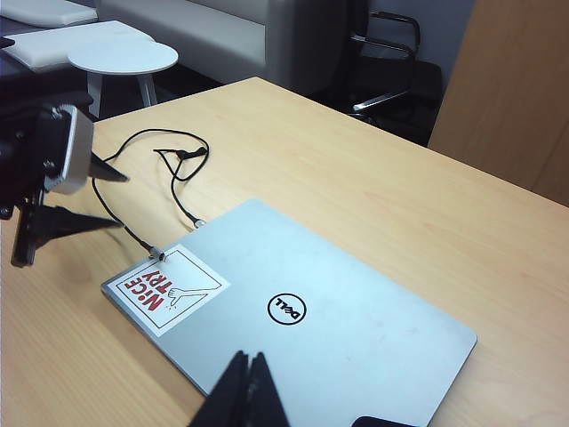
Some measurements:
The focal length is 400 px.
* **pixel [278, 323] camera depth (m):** 0.40
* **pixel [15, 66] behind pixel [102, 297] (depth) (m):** 1.50
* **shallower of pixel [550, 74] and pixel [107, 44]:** pixel [550, 74]
